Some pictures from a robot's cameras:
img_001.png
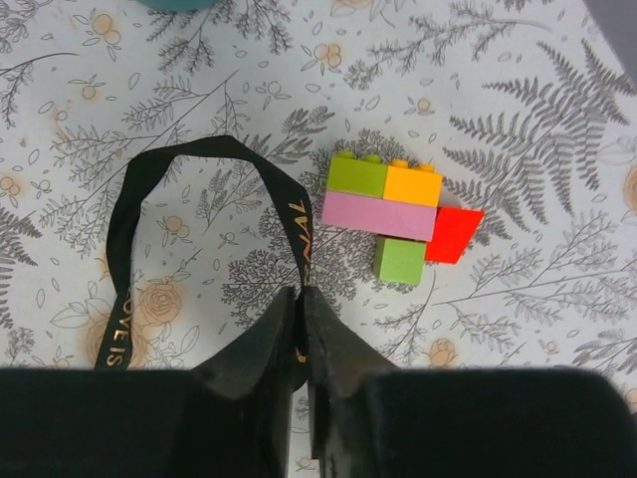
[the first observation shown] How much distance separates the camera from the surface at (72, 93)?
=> 262 millimeters
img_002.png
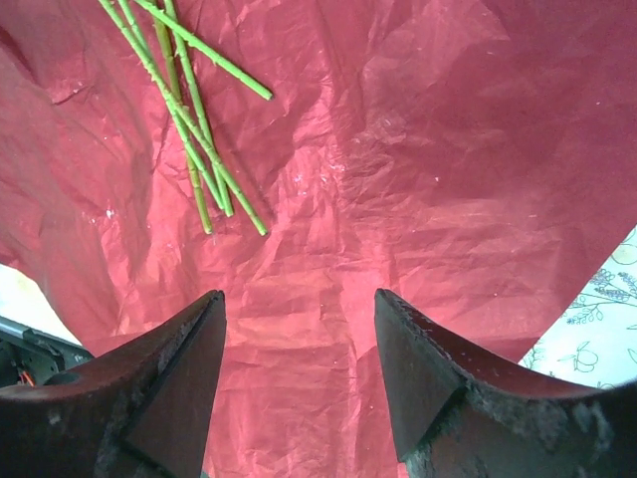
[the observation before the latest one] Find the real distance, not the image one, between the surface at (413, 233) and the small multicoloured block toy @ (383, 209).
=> 22 millimeters
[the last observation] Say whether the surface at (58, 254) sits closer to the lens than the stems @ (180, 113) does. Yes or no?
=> no
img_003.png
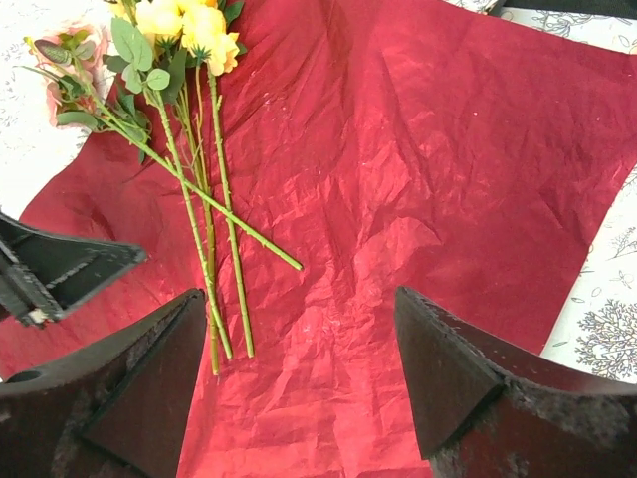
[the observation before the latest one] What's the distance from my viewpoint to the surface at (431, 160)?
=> 231 millimeters
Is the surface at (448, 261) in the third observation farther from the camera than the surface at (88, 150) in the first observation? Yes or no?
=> yes
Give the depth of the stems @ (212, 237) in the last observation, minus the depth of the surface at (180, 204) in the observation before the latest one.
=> 100 millimeters
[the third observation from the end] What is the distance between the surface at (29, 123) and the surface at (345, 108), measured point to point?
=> 199 millimeters
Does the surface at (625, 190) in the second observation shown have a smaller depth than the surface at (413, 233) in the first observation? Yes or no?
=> yes
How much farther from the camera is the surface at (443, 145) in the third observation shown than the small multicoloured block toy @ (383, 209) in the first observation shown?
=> 84 millimeters
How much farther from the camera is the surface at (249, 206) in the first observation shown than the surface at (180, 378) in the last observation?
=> 158 millimeters
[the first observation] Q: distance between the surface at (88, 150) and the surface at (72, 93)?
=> 37 millimeters
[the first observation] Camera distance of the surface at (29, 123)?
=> 262 millimeters
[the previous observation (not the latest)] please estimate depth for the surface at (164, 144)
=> 305 millimeters
